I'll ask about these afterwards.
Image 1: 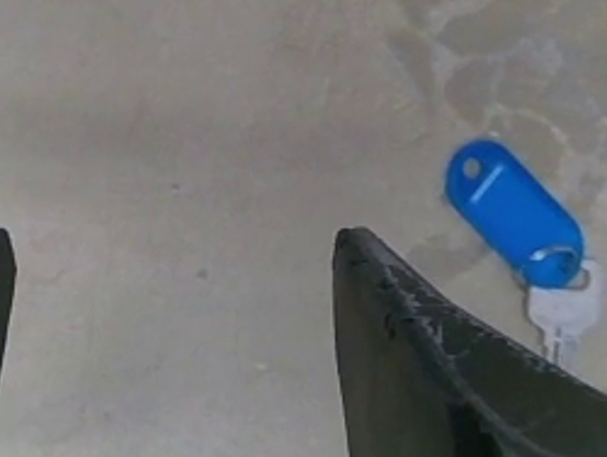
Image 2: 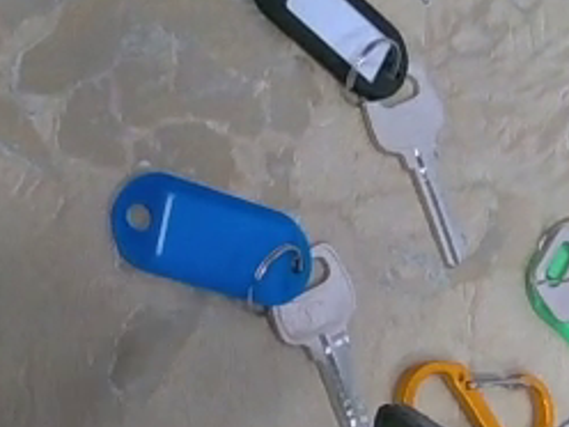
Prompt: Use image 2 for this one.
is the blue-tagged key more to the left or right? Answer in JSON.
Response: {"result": "left"}

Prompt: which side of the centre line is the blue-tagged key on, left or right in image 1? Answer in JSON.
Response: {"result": "right"}

